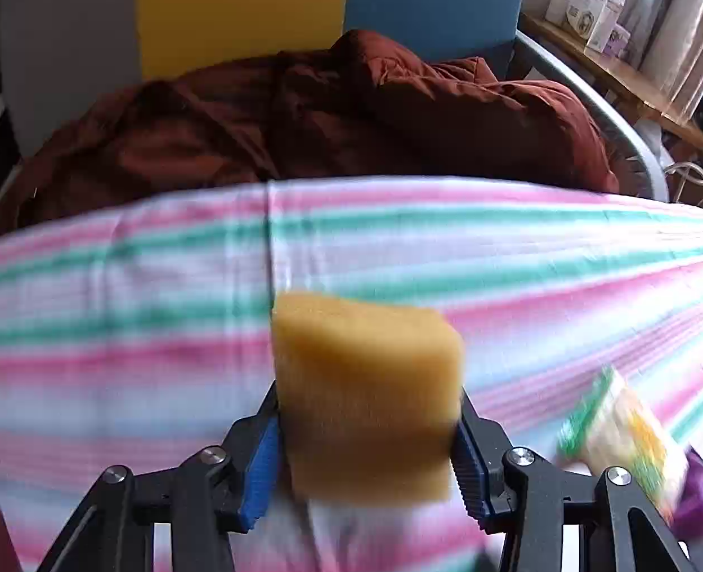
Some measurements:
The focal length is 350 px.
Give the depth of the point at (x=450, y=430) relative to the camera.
Roughly 9.4 cm.
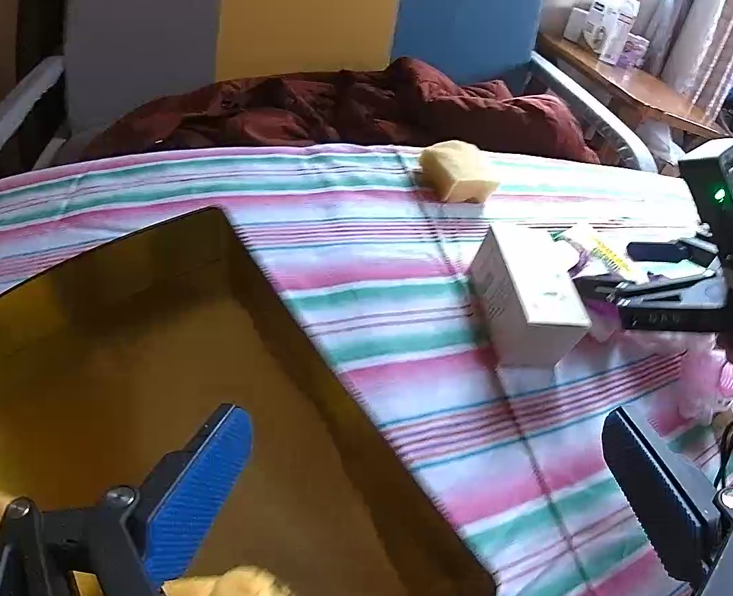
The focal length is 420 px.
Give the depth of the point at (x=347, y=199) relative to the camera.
Roughly 38.3 cm.
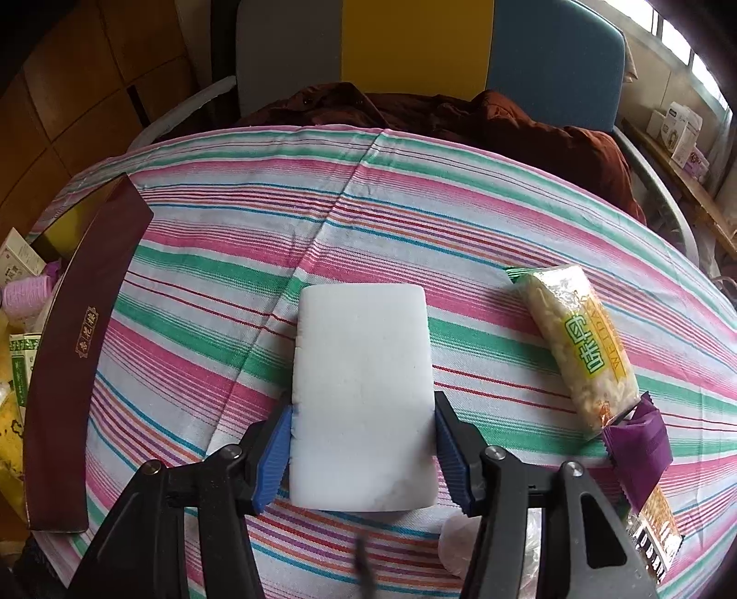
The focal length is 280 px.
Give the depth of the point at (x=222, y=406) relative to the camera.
Roughly 13.0 cm.
